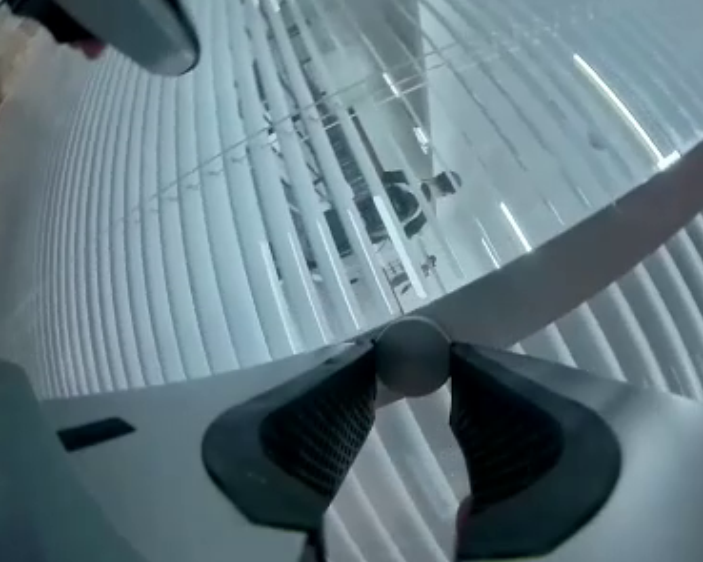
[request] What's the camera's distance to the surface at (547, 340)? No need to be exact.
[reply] Close to 0.12 metres.
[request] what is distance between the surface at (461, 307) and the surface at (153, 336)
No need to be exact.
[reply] About 0.20 metres.
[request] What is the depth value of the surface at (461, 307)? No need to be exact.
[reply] Close to 0.12 metres.
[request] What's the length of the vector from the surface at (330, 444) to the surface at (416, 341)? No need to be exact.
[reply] Looks like 0.05 metres.
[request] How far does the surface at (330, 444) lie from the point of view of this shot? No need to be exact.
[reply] Depth: 0.10 metres.
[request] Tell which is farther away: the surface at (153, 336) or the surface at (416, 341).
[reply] It's the surface at (153, 336).
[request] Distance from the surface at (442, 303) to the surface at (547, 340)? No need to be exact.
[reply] Just about 0.06 metres.
